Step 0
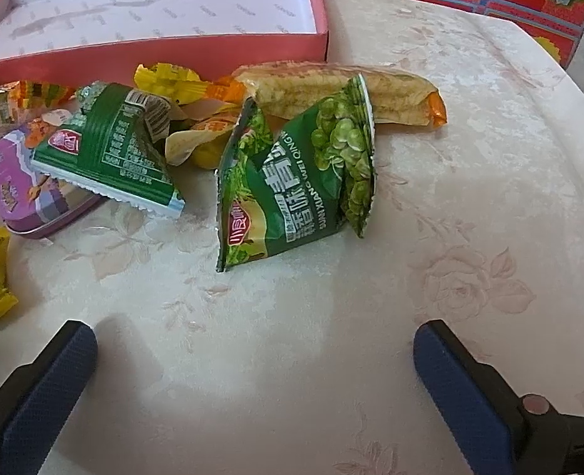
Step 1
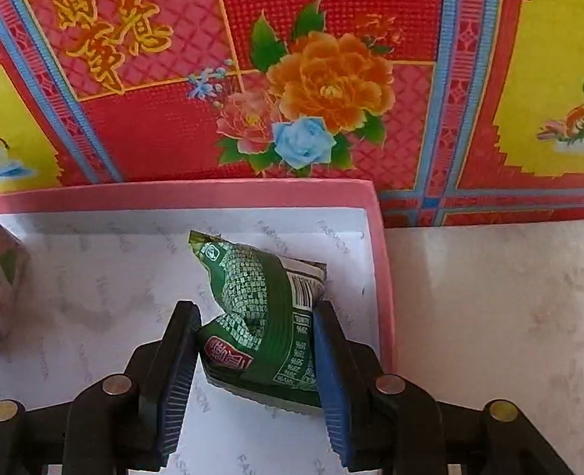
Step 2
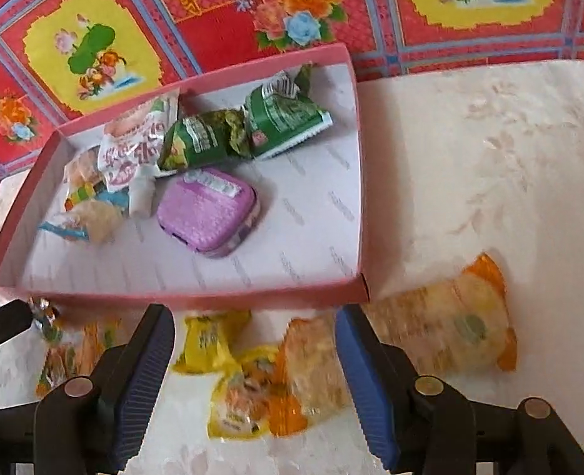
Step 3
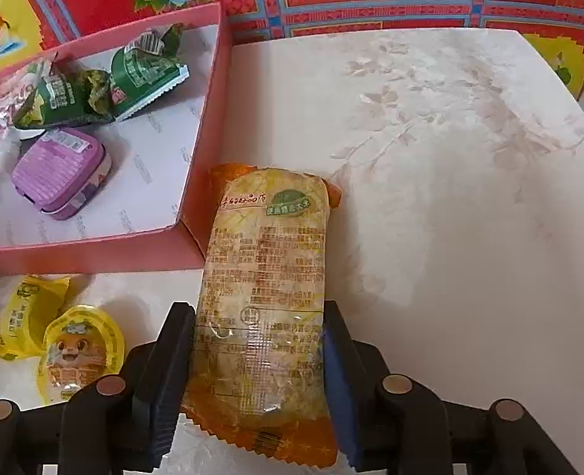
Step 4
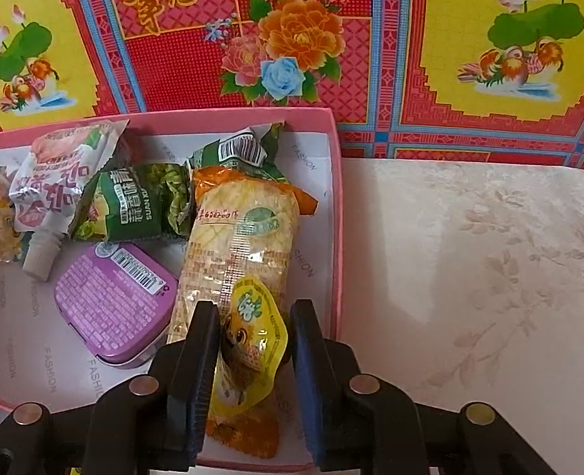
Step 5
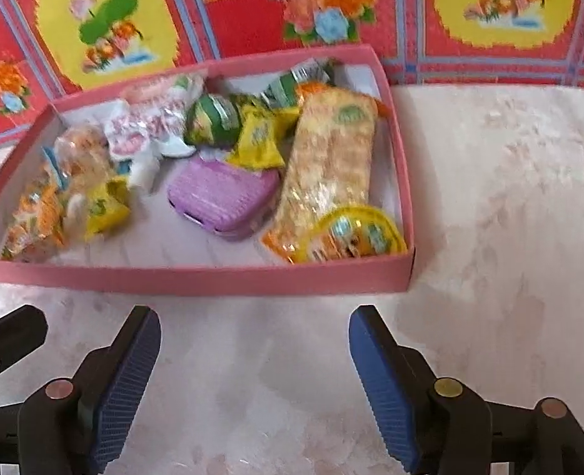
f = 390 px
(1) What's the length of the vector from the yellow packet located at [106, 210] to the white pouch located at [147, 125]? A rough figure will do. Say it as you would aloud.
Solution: Sixty-three millimetres
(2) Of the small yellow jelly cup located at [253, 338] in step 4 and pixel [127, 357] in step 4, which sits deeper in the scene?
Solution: Pixel [127, 357] in step 4
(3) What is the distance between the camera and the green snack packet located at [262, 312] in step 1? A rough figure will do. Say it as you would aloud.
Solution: One hundred nine millimetres
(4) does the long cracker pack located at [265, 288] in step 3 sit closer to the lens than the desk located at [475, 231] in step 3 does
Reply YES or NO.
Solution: YES
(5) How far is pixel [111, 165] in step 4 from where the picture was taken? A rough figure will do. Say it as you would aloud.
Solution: One hundred eighty-two millimetres
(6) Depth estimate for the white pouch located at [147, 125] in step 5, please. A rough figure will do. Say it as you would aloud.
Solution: Two hundred twenty-six millimetres
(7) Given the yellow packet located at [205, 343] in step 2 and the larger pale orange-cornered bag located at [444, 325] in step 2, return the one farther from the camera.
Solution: The yellow packet
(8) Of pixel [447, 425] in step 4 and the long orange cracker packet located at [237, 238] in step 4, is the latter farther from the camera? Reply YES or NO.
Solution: YES
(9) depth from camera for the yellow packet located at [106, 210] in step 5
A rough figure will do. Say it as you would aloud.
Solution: Two hundred millimetres
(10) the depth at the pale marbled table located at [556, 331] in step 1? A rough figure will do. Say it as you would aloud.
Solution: One hundred thirty-two millimetres
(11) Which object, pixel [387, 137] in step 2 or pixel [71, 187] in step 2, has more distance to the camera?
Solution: Pixel [71, 187] in step 2
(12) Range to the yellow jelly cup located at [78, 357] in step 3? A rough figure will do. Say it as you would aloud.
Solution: One hundred fifteen millimetres
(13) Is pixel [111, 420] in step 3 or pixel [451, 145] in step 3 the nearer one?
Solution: Pixel [111, 420] in step 3
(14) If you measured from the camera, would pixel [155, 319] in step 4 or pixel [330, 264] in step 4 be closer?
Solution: Pixel [155, 319] in step 4
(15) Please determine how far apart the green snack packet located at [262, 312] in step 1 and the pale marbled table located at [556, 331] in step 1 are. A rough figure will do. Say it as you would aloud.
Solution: One hundred twenty-four millimetres
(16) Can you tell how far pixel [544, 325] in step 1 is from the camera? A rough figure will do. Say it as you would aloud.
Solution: One hundred thirty-four millimetres
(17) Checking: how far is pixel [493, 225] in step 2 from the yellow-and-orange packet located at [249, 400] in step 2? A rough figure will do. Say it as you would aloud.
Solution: One hundred thirty-seven millimetres
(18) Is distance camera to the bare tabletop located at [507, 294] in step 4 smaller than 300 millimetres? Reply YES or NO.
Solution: YES
